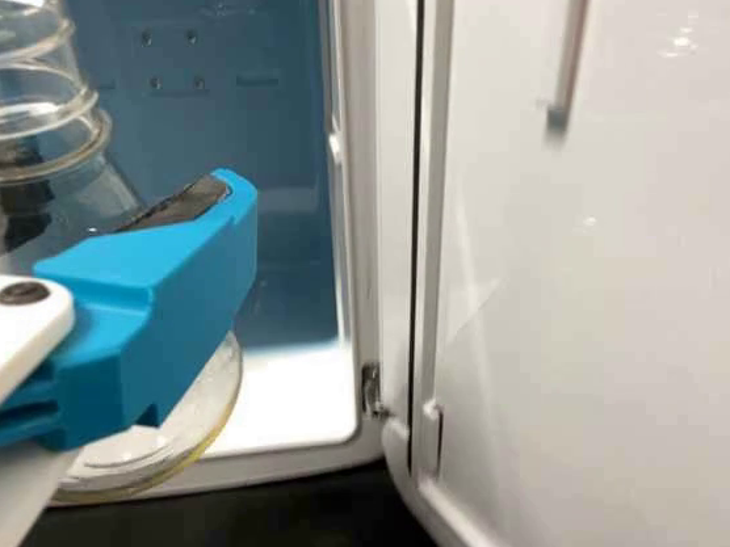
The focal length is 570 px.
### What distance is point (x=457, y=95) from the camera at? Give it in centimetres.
About 20.0 centimetres.

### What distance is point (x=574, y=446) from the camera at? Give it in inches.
About 7.6 inches.

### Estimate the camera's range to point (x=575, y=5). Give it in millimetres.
About 148 millimetres.

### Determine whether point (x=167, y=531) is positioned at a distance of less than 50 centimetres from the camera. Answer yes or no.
Yes.

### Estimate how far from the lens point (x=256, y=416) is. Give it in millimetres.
About 326 millimetres.

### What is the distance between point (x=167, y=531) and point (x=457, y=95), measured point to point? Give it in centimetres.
About 25.8 centimetres.

